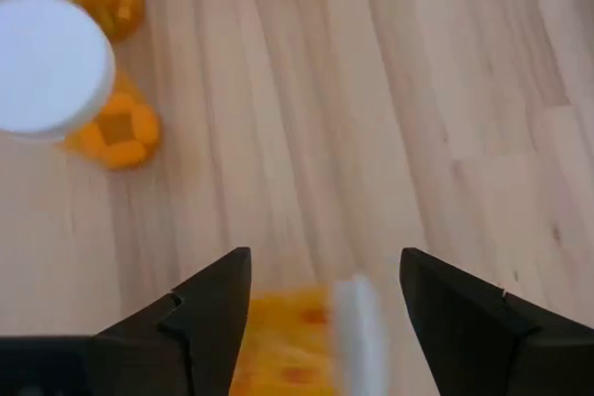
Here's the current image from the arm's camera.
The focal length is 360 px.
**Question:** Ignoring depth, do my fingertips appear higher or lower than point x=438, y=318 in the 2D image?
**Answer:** higher

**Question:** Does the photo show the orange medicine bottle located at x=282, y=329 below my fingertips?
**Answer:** yes

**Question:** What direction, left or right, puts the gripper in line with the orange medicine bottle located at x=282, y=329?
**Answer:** left

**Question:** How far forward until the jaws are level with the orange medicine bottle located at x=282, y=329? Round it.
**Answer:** 0.03 m

